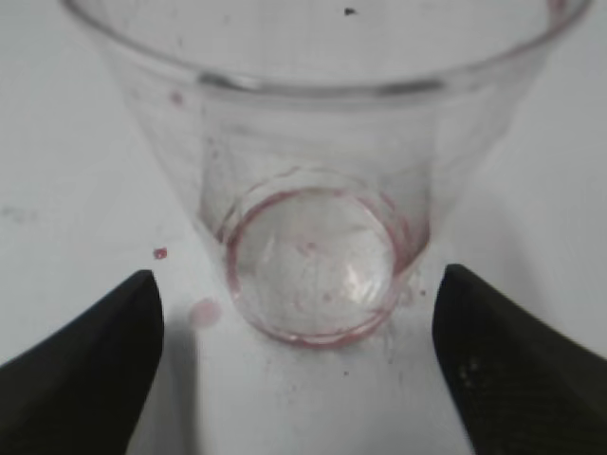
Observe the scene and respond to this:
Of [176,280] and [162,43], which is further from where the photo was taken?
[162,43]

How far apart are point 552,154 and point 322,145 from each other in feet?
0.259

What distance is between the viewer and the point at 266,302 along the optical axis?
129 millimetres

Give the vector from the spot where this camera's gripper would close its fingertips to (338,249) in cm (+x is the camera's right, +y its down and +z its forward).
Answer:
(1.1, -1.4, 1.9)

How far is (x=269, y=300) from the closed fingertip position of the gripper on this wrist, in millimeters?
12

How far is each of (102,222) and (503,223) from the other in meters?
0.124

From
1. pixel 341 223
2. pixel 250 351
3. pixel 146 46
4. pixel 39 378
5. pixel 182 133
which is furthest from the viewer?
pixel 146 46

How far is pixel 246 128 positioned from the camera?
16.8cm

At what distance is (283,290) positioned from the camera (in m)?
0.132

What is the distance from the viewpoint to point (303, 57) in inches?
7.52

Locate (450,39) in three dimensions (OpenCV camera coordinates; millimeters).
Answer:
(61, -72, 198)

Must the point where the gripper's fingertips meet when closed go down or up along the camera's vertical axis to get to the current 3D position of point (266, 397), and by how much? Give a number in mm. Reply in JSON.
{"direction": "down", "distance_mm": 21}

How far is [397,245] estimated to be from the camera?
0.141m

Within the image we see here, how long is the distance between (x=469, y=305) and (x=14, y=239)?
0.425ft

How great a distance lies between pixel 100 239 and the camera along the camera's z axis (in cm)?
14.1

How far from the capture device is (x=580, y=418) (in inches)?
2.59

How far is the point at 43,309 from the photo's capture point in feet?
0.421

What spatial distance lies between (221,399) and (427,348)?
0.177ft

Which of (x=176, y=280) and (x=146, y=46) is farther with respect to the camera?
(x=146, y=46)

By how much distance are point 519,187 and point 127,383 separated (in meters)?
0.128

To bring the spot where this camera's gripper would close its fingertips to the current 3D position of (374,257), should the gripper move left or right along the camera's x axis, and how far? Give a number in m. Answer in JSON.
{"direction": "right", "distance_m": 0.022}

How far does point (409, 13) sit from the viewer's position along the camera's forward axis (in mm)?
209

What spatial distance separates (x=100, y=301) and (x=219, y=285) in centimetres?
3.8

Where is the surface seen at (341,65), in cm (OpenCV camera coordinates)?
(1.5, -5.8, 18.8)

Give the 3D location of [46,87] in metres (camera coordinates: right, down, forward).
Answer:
(-0.099, -0.047, 0.179)

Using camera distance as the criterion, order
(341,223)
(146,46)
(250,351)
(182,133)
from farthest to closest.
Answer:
(146,46) → (182,133) → (341,223) → (250,351)
